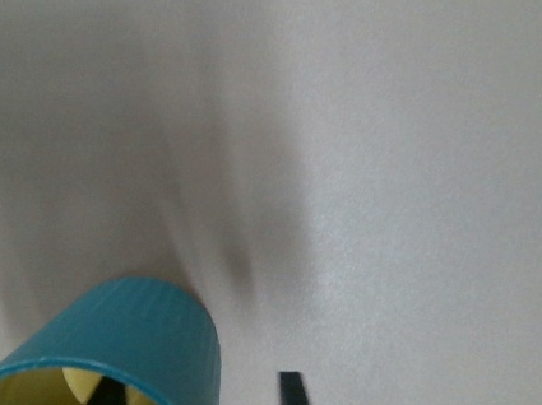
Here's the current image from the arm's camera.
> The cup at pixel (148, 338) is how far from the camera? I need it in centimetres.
roughly 14.8 cm
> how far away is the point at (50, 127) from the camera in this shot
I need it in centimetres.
roughly 20.6 cm
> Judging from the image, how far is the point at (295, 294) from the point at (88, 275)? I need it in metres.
roughly 0.092 m
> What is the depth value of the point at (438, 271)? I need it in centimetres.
roughly 22.1 cm
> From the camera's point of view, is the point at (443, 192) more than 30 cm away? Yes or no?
no
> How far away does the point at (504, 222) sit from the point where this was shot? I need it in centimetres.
roughly 22.0 cm
